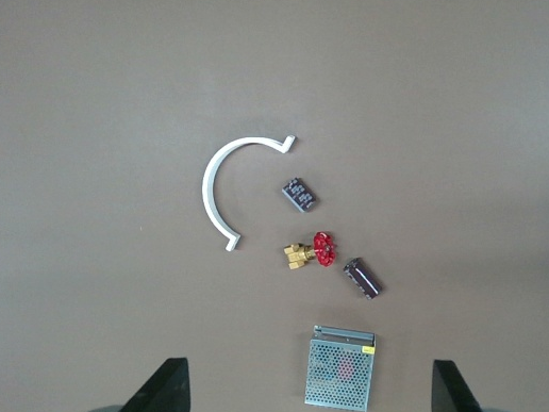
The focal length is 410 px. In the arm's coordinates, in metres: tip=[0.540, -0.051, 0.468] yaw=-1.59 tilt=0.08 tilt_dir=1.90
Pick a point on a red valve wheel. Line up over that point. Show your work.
Red valve wheel: at (325, 248)
Where the gripper would land: (354, 231)
Error right in the image ≈ -0.042 m
Error up in the image ≈ -0.020 m
Image right, in the arm's axes = (cos(yaw), sin(yaw)) = (cos(-1.59), sin(-1.59)) = (-0.019, -1.000)
Image up, in the arm's axes = (-sin(yaw), cos(yaw)) = (1.000, -0.019)
Move = error right × image right + error up × image up = -0.042 × (-0.019, -1.000) + (-0.020) × (1.000, -0.019) = (-0.019, 0.042) m
New position = tip + move = (0.540, -0.051) + (-0.019, 0.042) = (0.521, -0.009) m
Distance to move = √((-0.019)² + 0.042²) = 0.046 m
Already lined up (within 0.02 m)? 0.046 ≥ 0.02, so no
